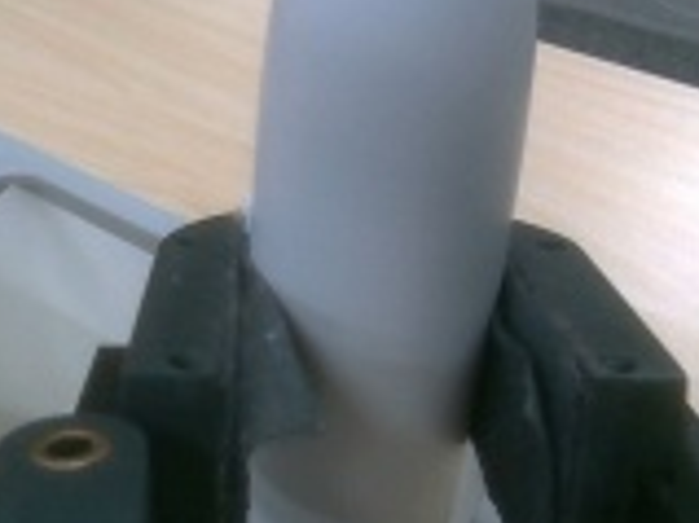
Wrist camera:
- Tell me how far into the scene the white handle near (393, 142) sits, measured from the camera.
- ~75 mm
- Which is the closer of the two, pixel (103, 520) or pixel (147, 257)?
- pixel (103, 520)
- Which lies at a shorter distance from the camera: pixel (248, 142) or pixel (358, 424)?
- pixel (358, 424)
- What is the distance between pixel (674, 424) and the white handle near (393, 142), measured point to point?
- ~30 mm
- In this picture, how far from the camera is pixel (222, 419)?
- ~70 mm
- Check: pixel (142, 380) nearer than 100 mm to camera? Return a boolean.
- true
